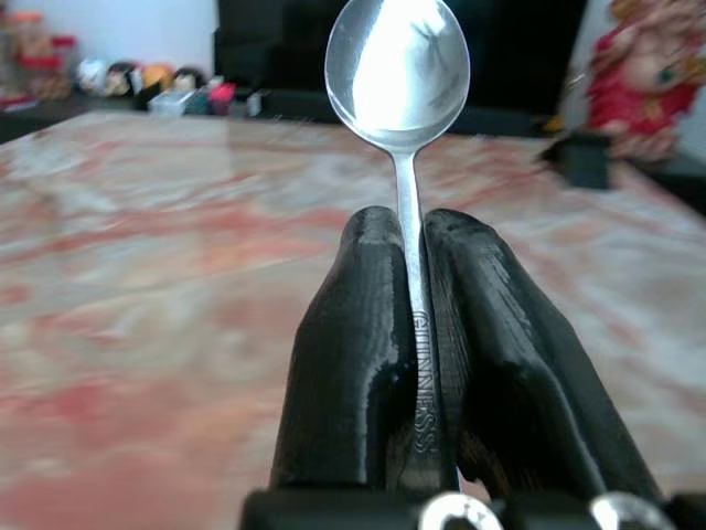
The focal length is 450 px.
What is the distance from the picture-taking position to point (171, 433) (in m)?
0.22

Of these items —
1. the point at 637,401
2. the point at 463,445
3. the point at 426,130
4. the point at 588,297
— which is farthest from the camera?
the point at 588,297

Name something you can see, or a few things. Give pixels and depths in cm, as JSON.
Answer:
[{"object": "spoon", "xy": [398, 65], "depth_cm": 11.8}]

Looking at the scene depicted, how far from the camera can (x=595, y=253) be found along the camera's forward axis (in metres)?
0.41

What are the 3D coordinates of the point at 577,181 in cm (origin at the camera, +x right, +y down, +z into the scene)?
(28.5, -10.0, 56.4)

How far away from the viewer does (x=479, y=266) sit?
7.1 centimetres

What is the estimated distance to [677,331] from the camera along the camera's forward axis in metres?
0.32

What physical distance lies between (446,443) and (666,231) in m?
0.51

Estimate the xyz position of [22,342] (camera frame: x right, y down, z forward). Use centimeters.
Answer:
(-20.1, 5.0, 27.4)

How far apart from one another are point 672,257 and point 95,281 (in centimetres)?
49.8

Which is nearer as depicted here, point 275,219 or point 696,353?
point 696,353

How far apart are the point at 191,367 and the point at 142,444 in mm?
53

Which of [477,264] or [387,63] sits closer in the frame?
[477,264]

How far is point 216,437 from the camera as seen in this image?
22.3 centimetres

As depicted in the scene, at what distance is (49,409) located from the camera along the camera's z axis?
0.23 meters

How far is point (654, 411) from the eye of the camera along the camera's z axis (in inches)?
9.97

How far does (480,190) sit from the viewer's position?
0.53 meters

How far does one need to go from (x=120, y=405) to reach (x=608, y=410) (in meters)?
0.24
